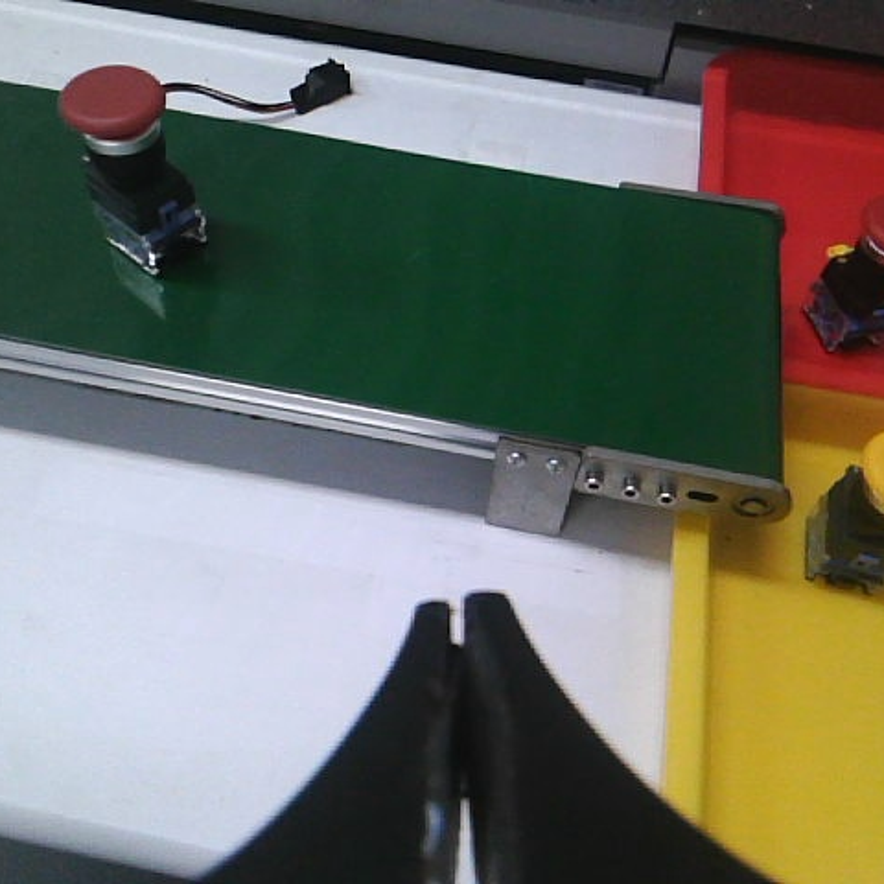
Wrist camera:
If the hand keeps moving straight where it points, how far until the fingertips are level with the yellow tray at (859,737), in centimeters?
19.3

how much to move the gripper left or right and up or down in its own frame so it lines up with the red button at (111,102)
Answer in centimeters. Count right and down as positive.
-13.0, -6.3

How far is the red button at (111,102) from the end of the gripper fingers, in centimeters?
29.1

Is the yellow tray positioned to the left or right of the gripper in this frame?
right

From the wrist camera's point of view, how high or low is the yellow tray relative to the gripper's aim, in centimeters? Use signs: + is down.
16.9

